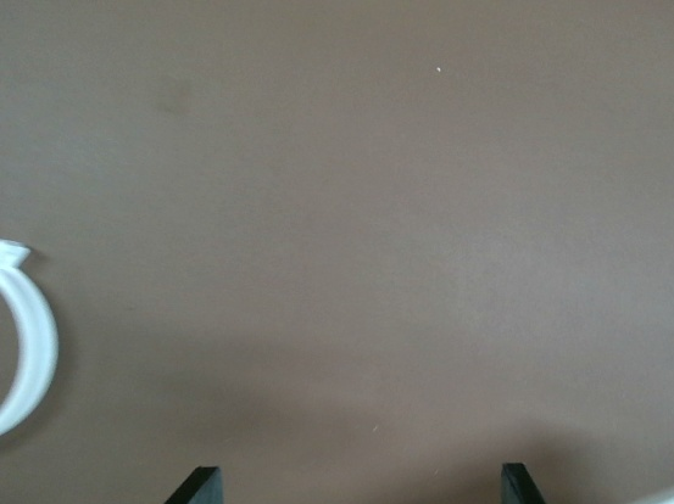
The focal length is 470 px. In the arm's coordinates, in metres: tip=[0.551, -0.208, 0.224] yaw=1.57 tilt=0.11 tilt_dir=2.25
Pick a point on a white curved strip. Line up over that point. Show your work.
White curved strip: at (37, 329)
Going straight down, the gripper lands at: (358, 368)
Error right in the image ≈ -0.245 m
Error up in the image ≈ 0.039 m
Image right, in the arm's axes = (cos(yaw), sin(yaw)) = (cos(1.57), sin(1.57)) = (0.001, 1.000)
Image up, in the arm's axes = (-sin(yaw), cos(yaw)) = (-1.000, 0.001)
Move = error right × image right + error up × image up = -0.245 × (0.001, 1.000) + 0.039 × (-1.000, 0.001) = (-0.039, -0.245) m
New position = tip + move = (0.551, -0.208) + (-0.039, -0.245) = (0.512, -0.453) m
Distance to move = √((-0.039)² + (-0.245)²) = 0.248 m
Lined up before moving (within 0.02 m)? 0.248 ≥ 0.02, so no
